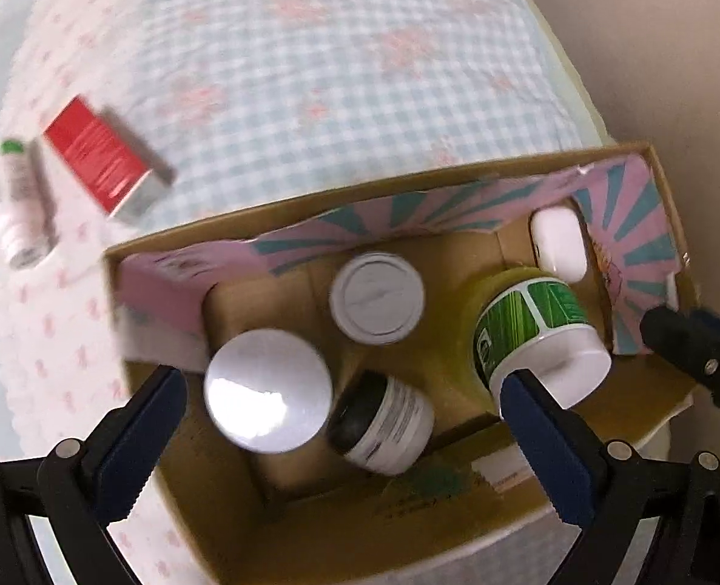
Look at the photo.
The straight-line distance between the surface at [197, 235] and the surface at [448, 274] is 15.6 cm.
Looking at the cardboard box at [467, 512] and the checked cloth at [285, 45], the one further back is the checked cloth.
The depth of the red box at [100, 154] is 18.3 cm.
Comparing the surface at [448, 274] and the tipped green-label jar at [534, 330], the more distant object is the surface at [448, 274].
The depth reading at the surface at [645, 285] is 20.0 cm.
